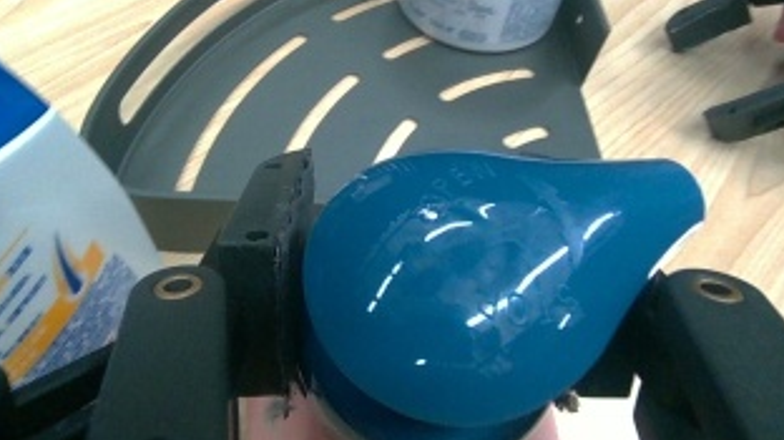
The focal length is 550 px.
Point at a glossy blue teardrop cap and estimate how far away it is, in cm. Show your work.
Position in the image: (483, 255)
Endpoints: (304, 282), (635, 297)
Apparent span = √((635 - 304)² + (297 - 282)²) = 331 px
Physical span ≈ 4.7 cm
Depth = focal length · physical span / apparent span = 550 · 4.7 / 331 = 7.8 cm
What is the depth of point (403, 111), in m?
0.271
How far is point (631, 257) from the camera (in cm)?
7.7
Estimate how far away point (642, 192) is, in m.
0.081
